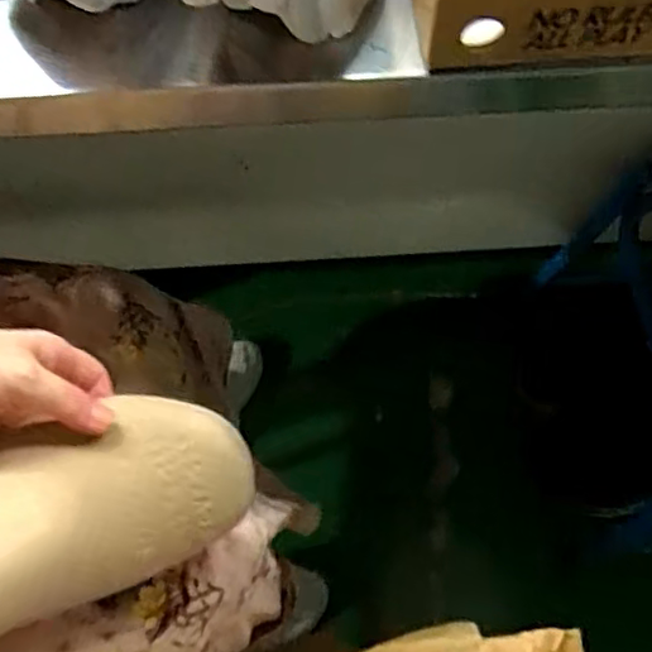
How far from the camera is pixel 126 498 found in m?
0.427

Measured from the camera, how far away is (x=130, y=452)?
0.435 metres

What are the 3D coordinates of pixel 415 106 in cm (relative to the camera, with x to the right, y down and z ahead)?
(5.8, -14.3, 45.0)

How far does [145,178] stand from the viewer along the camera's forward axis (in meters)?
0.719

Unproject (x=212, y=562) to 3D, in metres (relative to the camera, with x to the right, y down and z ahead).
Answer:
(-0.076, 0.158, 0.518)

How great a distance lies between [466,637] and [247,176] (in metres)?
0.439

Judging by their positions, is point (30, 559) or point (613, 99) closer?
point (30, 559)

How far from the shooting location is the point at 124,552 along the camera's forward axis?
42.6 cm

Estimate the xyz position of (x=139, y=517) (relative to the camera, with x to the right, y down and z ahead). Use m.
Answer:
(-0.105, 0.106, 0.431)

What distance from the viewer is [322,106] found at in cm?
44.8

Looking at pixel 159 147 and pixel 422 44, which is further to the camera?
pixel 159 147

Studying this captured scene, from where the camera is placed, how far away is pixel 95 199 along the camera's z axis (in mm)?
764

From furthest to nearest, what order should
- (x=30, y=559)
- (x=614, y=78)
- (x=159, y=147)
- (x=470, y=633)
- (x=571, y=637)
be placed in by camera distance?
(x=159, y=147) → (x=470, y=633) → (x=571, y=637) → (x=614, y=78) → (x=30, y=559)

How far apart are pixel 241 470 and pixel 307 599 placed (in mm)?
568

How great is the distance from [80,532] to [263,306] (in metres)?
0.747

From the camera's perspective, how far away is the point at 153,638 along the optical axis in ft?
1.629

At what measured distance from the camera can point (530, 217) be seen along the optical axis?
81.3 cm

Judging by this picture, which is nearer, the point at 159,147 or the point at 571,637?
the point at 571,637

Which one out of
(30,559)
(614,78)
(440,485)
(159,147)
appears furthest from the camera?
(440,485)

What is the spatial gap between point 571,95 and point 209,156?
0.358 metres

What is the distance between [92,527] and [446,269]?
85.7cm

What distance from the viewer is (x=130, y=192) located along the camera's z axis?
747 millimetres

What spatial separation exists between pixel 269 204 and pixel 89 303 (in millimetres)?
221
